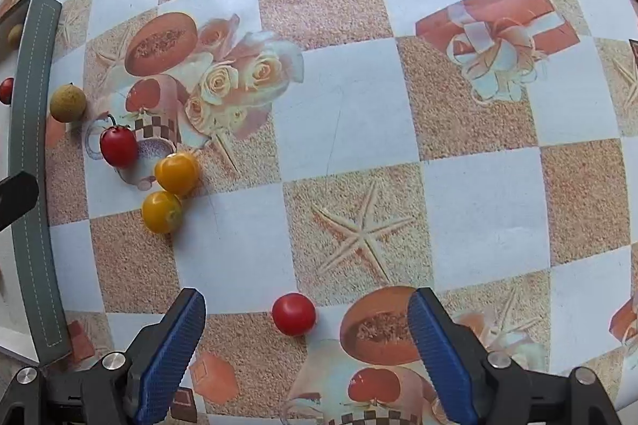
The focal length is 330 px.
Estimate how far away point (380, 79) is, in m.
0.15
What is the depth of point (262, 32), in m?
0.16
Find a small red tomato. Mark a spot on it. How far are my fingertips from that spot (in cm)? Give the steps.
Where the fingertips would meet: at (308, 299), depth ≈ 12.9 cm
Small red tomato: at (294, 313), depth ≈ 14.4 cm
Ahead = object depth − fingertip depth = 14.4 − 12.9 = 1.5 cm
Right of the fingertips ≈ -0.6 cm
Down from the fingertips ≈ 1.1 cm
Total distance = √(ahead² + right² + down²) = √(1.5² + (-0.6)² + 1.1²) = 2.0 cm
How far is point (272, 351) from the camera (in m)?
0.16
